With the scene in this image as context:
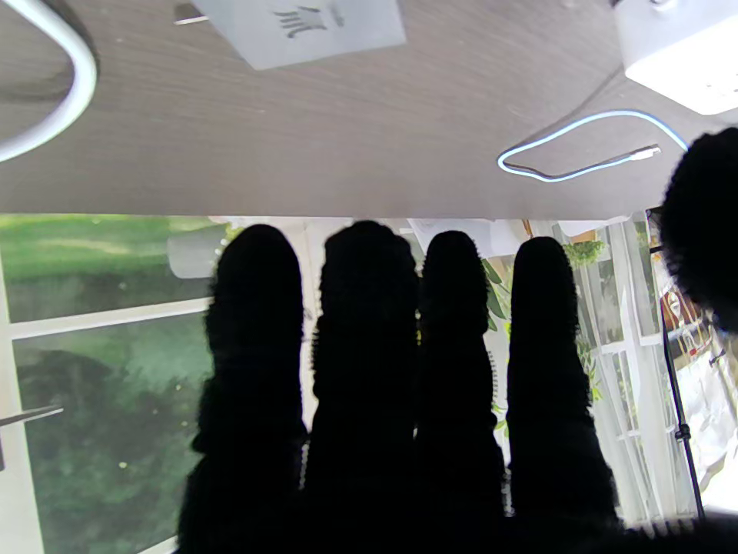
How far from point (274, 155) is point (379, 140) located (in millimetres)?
70

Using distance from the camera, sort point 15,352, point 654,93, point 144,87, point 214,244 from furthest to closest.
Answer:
point 214,244, point 15,352, point 654,93, point 144,87

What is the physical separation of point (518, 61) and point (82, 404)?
42.0 cm

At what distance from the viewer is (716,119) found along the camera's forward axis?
320mm

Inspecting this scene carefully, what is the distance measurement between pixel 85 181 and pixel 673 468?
1245 mm

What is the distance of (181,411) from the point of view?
1.376ft

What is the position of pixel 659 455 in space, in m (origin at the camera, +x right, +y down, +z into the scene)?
(0.679, 0.420, 0.913)

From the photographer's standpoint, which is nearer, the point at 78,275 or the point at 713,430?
the point at 78,275

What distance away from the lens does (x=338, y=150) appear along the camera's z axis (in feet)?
0.952

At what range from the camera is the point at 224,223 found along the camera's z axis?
0.446m

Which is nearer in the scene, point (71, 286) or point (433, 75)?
point (433, 75)

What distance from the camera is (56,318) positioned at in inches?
14.83

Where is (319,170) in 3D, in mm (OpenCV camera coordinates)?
(-36, -81, 323)

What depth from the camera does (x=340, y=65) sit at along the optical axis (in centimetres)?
19.1

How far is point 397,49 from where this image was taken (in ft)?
0.601

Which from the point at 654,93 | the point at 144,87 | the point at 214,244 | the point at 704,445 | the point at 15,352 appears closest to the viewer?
the point at 144,87

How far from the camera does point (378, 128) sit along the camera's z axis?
0.261 m

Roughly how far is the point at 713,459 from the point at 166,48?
1.839 meters

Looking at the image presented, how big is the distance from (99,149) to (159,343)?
0.223 metres

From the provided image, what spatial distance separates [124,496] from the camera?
15.28 inches

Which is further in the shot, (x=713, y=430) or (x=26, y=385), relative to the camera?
(x=713, y=430)

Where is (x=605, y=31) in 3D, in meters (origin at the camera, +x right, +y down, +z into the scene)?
(0.111, -0.116, 0.185)

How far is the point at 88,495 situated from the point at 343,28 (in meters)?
0.424
